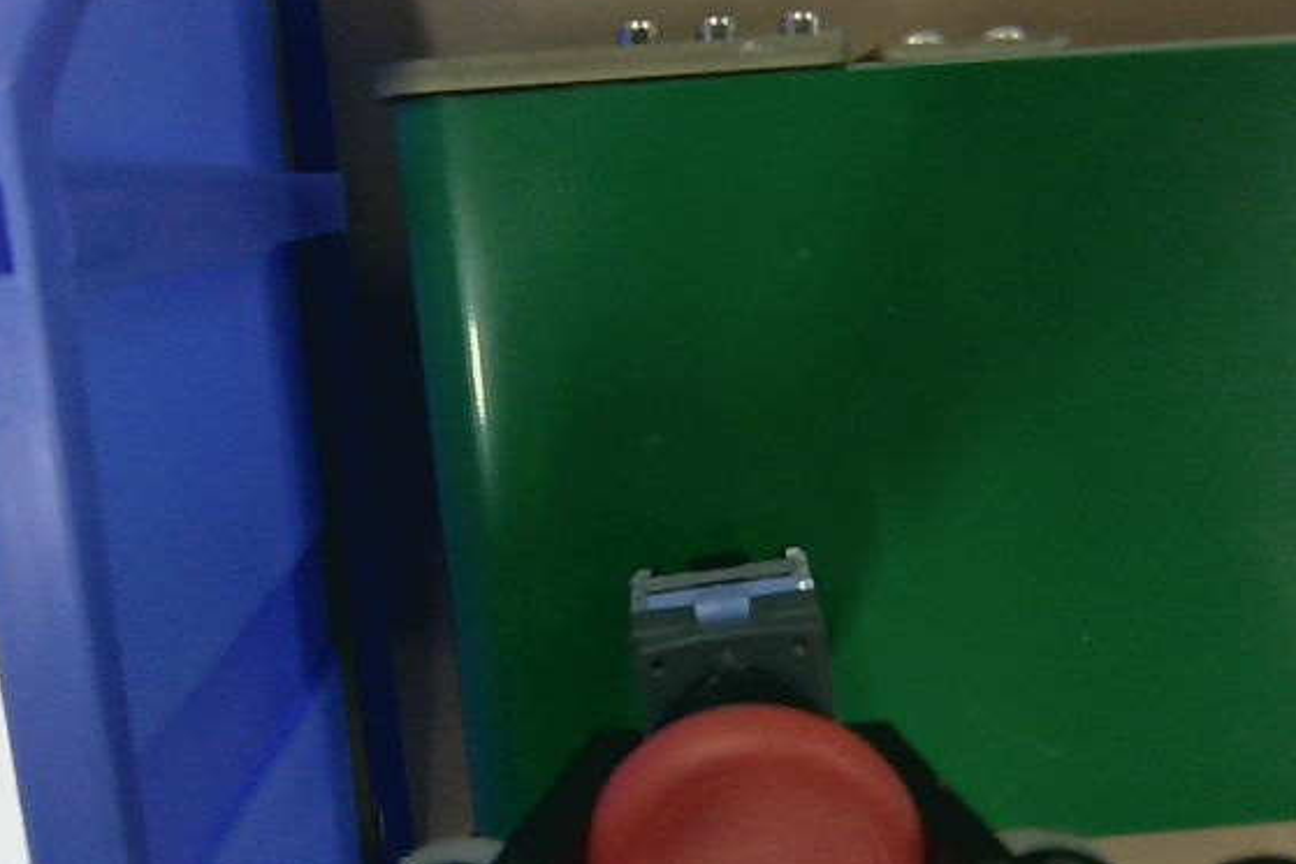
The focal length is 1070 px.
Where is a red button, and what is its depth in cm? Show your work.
Location: (752, 830)
Opposite edges: (592, 828), (919, 828)
Apparent size = 919 - 592 = 327 px
Actual size ≈ 3.7 cm
Distance from the camera = focal length * actual size / apparent size = 1070 * 3.7 / 327 = 12.1 cm
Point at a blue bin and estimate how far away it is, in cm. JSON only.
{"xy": [124, 232], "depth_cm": 14.0}
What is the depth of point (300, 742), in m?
0.228
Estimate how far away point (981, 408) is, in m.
0.195
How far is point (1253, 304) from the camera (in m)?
0.194
